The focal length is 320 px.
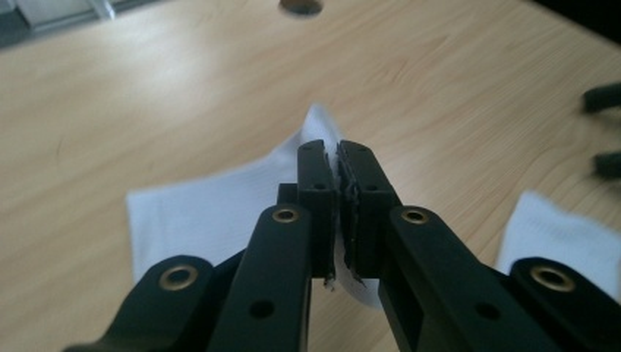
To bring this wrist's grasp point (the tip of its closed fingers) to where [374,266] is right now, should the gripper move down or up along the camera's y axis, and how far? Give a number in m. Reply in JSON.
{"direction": "down", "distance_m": 0.022}

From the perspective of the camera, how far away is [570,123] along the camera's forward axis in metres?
0.266

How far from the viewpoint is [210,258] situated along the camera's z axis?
18.3 centimetres

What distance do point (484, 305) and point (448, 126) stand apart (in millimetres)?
226

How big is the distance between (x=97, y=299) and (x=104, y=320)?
1.2 cm

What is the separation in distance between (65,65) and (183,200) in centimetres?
16.5

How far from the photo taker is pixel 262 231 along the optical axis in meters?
0.071

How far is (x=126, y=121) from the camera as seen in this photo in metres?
0.229

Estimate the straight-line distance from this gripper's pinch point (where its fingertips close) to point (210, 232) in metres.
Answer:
0.112

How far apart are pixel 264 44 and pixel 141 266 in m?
0.207

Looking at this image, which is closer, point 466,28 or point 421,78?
point 421,78

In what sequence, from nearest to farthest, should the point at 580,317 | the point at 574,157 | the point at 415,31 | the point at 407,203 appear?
the point at 580,317 → the point at 407,203 → the point at 574,157 → the point at 415,31

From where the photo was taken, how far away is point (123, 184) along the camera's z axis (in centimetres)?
20.4

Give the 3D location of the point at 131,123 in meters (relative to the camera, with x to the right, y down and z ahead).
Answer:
(-0.130, -0.038, 0.229)

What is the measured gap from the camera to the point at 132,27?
0.283 meters

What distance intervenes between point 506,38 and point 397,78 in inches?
5.58

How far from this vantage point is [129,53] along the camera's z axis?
26.6cm

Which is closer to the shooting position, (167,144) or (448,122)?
(167,144)

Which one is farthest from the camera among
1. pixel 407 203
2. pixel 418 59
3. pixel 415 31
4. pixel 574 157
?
pixel 415 31

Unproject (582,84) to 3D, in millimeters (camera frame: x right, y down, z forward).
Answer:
(253, -86, 294)

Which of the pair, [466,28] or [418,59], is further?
[466,28]

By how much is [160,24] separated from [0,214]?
0.644 feet

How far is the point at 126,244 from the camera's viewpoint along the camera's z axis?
0.605 feet

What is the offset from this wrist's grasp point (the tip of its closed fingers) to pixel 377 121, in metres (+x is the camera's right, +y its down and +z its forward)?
(0.042, -0.045, 0.138)

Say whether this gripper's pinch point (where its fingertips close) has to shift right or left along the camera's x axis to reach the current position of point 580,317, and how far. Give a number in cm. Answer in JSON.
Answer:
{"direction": "right", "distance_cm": 3.4}

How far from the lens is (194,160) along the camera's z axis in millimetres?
218

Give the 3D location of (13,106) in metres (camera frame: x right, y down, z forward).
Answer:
(-0.214, -0.050, 0.228)
